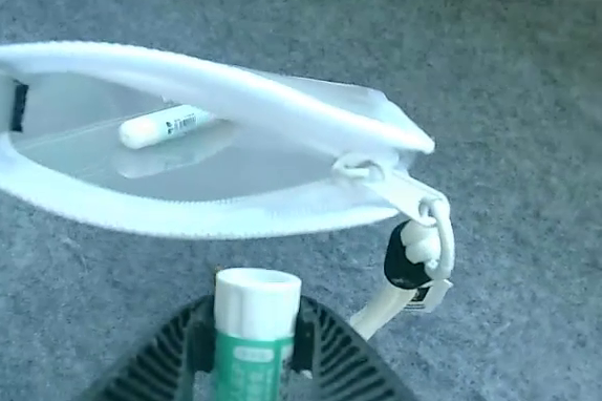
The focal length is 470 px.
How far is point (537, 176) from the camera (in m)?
0.282
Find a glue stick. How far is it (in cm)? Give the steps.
Location: (256, 298)
Endpoints: (214, 368), (289, 373)
Span in pixels = √((289 - 214)² + (373 - 368)²) = 75 px
Real span ≈ 1.7 cm
Distance = focal length · real span / span in pixels = 470 · 1.7 / 75 = 10.7 cm
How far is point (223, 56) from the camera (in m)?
0.331
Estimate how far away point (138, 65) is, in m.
0.109
